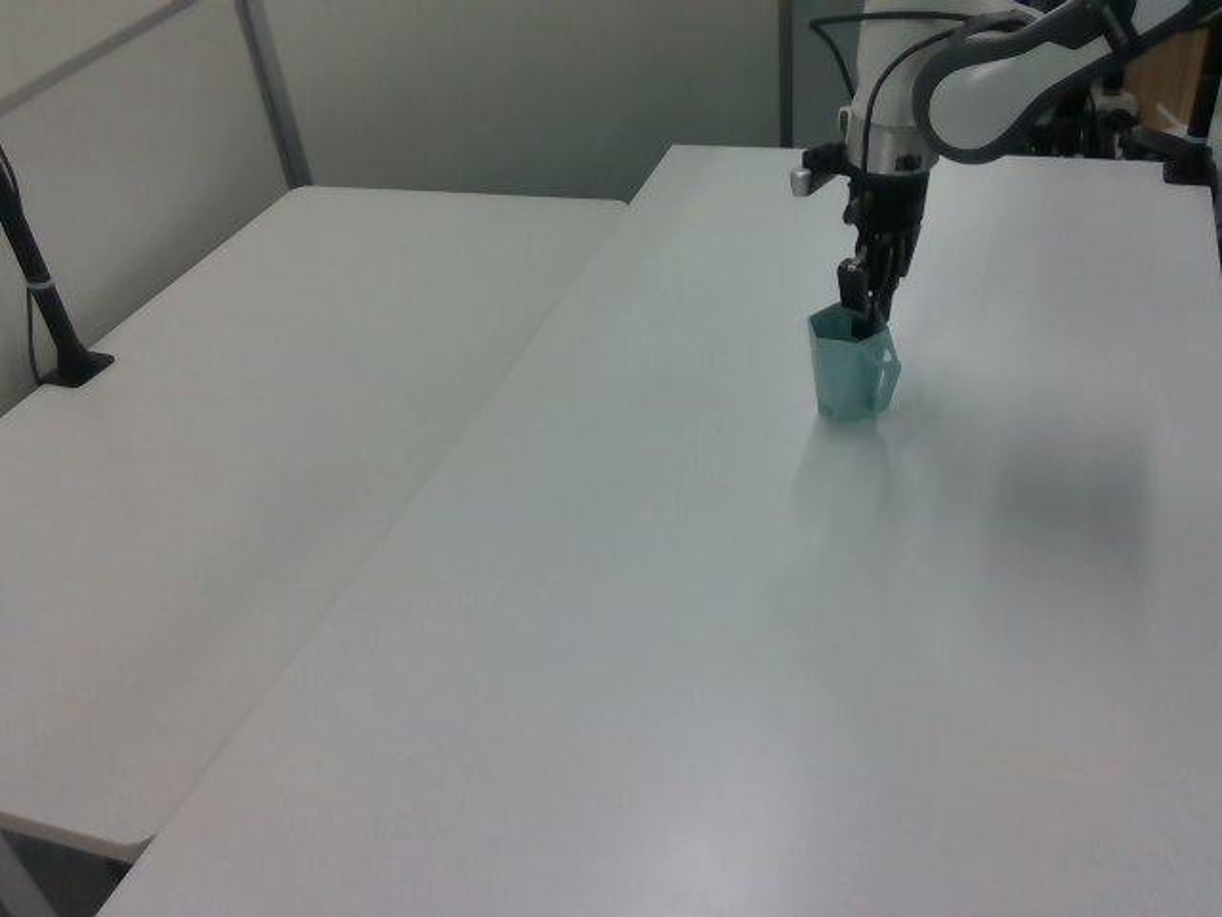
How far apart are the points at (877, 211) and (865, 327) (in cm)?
13.4
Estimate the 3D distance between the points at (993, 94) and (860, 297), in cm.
27.4
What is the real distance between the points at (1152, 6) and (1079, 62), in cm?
6.1
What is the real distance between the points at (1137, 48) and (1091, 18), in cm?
4.2
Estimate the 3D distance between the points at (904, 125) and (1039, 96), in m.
0.16
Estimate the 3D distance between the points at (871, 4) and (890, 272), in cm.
29.1
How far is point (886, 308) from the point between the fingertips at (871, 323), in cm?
2.4
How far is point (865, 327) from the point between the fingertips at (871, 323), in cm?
3.1
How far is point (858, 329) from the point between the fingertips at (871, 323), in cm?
3.3
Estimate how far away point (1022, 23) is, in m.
0.99
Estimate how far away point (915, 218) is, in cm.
113.6
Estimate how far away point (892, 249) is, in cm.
116.1
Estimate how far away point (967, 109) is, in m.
0.94
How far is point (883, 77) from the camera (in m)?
1.05
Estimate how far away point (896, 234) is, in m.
1.18
